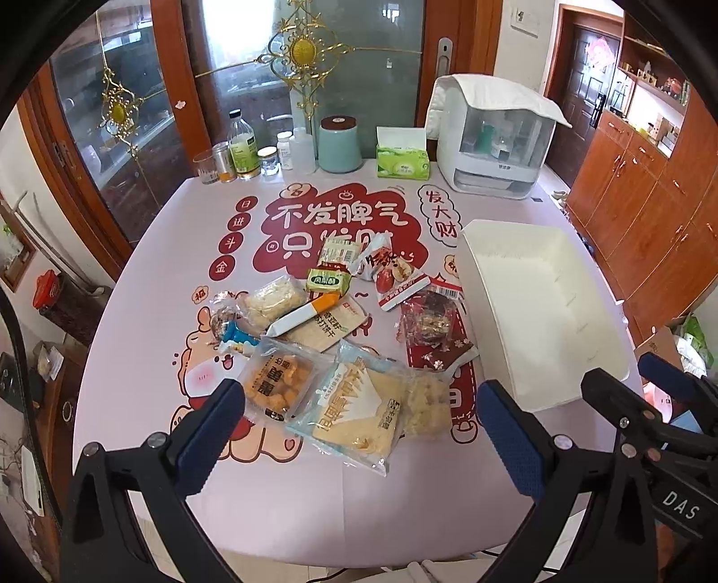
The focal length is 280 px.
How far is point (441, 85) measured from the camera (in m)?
0.48

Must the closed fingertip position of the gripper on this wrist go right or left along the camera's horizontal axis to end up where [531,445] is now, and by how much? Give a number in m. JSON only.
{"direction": "right", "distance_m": 0.053}

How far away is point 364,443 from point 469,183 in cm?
61.4

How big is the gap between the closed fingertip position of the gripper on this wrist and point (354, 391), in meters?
0.21

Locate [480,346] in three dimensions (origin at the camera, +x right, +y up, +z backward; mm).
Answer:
(183, -63, -377)

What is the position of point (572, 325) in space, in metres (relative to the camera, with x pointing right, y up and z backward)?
(0.403, -0.041, -0.401)

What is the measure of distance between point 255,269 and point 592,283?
2.011 feet

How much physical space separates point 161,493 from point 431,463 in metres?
0.33

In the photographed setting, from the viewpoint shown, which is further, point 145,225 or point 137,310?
point 145,225

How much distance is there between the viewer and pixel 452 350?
37.4 centimetres

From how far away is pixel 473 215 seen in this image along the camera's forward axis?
56.7cm

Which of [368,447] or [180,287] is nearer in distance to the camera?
[368,447]

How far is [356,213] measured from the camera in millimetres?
561

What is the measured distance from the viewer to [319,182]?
2.085 feet

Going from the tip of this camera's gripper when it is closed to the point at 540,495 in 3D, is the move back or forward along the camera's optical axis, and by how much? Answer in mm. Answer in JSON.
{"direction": "back", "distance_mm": 81}

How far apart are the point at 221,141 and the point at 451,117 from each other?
637mm

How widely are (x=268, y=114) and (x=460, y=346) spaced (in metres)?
0.74

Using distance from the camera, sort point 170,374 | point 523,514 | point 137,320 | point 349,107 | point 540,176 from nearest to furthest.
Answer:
point 523,514, point 170,374, point 137,320, point 349,107, point 540,176

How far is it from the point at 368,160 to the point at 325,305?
518 mm

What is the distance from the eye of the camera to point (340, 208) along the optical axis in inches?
22.52

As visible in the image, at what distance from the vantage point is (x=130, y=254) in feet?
3.25

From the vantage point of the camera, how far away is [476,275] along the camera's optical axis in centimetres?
37.2

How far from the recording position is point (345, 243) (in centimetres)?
48.9

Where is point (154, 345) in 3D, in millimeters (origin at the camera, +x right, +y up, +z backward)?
(-358, -74, -387)

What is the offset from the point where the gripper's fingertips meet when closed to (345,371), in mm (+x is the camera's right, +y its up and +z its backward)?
(-14, -50, -210)

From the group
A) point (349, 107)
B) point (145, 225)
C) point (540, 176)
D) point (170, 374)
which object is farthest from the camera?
point (540, 176)

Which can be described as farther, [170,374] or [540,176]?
[540,176]
